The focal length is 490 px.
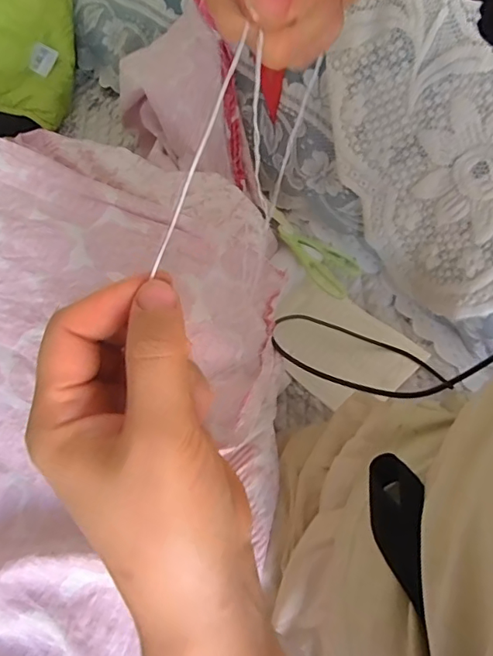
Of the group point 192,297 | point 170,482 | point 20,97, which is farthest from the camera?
point 20,97

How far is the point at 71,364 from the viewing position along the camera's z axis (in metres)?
0.170

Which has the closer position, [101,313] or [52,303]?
[101,313]

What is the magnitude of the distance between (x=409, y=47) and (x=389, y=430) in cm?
38.5

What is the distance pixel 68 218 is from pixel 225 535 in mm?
361

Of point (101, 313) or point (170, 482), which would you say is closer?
point (170, 482)

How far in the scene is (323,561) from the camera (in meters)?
0.377

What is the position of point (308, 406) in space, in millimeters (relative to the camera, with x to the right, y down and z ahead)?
(70, 92, 610)

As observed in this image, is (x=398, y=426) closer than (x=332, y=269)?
Yes

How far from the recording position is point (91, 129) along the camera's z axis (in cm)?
70.6

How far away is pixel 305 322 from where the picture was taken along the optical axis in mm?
623

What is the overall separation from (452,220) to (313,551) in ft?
1.222

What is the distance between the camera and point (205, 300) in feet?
1.516

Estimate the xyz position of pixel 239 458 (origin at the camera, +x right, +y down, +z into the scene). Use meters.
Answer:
(-0.009, 0.108, 0.425)

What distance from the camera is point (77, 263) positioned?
0.428 metres

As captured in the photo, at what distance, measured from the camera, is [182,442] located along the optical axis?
6.04 inches

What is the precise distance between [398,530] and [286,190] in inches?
17.88

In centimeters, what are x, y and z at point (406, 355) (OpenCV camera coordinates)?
(18.6, 2.9, 60.7)

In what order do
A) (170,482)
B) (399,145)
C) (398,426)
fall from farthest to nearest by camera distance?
1. (399,145)
2. (398,426)
3. (170,482)

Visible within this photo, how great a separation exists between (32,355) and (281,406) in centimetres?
32.3

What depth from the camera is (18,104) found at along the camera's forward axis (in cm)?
68.7

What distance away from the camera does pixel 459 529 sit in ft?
0.909

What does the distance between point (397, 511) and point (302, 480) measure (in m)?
0.107
